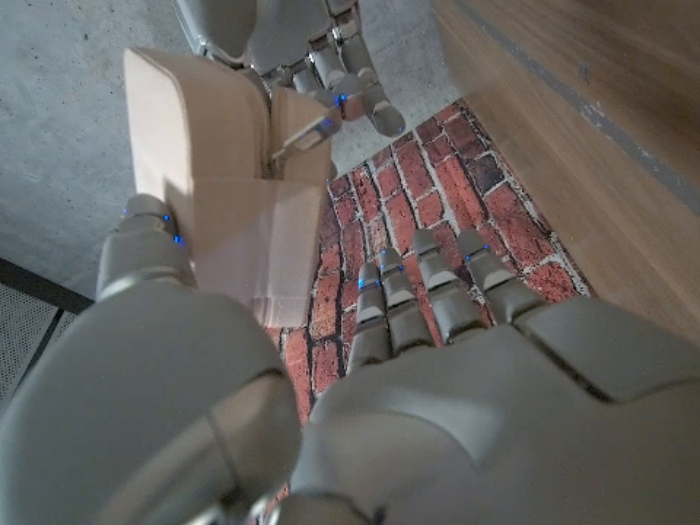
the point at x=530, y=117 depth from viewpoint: 434 mm
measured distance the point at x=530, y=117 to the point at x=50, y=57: 1002 mm
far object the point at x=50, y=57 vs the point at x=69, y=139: the point at x=69, y=139
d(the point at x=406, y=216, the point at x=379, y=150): 315 mm
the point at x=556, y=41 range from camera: 301 mm
